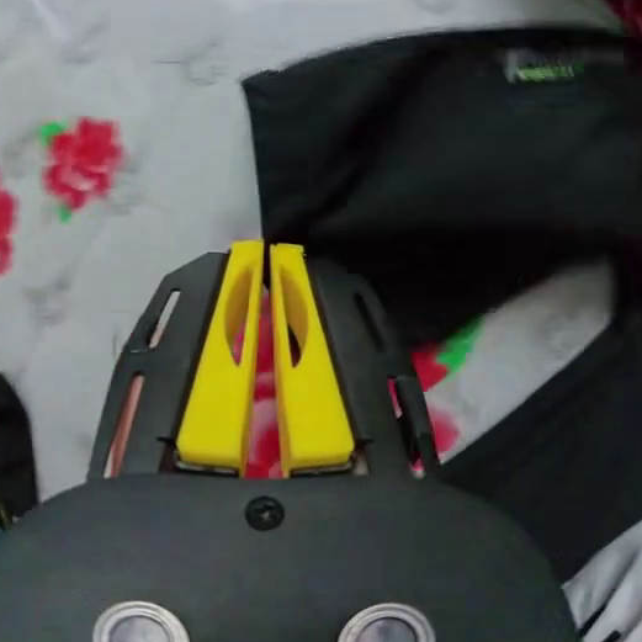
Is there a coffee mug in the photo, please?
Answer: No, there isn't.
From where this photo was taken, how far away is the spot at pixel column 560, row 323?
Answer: around 23.4 centimetres
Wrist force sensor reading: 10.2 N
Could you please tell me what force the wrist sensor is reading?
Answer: 10.2 N
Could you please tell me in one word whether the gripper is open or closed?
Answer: Closed
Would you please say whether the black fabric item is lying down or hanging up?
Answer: Lying down
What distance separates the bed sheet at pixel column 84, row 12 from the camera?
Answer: around 16.2 centimetres
